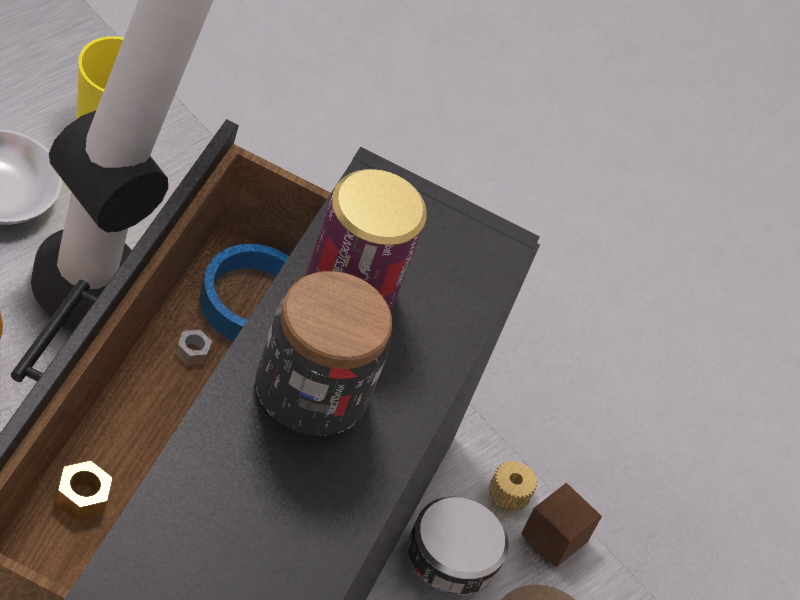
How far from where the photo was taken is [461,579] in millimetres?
2136

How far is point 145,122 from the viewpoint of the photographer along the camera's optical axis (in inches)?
81.33

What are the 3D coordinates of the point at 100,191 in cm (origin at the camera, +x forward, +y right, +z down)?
(209.9, -25.5, -9.2)

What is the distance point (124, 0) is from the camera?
3.42 m

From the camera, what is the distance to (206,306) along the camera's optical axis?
6.804 ft

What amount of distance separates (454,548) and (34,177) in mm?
544

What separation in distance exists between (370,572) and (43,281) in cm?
45.2

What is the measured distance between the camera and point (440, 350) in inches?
76.53

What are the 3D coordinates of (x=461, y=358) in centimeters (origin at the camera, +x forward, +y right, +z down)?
(194.4, 4.9, 4.6)

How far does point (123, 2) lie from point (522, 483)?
1421 mm

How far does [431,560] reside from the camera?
2136mm

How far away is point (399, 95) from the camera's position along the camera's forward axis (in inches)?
135.33

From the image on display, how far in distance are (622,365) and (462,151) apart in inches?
15.50

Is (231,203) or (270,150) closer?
(231,203)

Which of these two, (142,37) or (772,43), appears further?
(772,43)

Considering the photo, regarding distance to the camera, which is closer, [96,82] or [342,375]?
[342,375]

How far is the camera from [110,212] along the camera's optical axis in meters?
2.11

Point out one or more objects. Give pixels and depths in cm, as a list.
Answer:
- can (371, 230): 185.6 cm
- jar (324, 353): 178.7 cm
